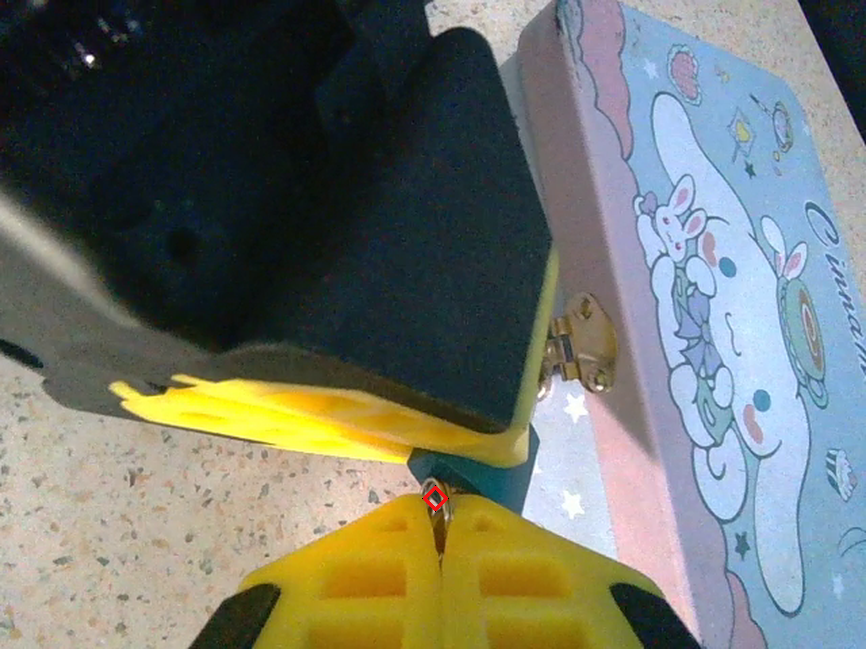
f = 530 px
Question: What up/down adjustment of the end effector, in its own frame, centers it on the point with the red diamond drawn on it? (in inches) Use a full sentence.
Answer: Viewed through the wrist-mounted camera, the point with the red diamond drawn on it is displaced vertically from the gripper's boresight by 0.3 inches up.

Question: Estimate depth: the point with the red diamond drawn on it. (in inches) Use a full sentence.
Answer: The depth of the point with the red diamond drawn on it is 3.5 inches.

